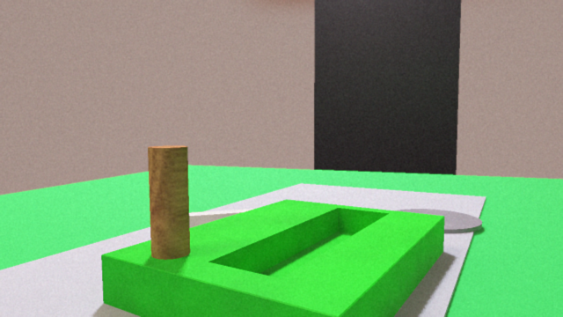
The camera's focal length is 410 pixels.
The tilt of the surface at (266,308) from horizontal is 90 degrees.
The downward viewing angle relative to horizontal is 5 degrees.
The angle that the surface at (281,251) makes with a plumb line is 0 degrees.
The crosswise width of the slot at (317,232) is 44 millimeters.
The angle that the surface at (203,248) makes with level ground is 0 degrees.
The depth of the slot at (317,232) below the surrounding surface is 21 millimeters.
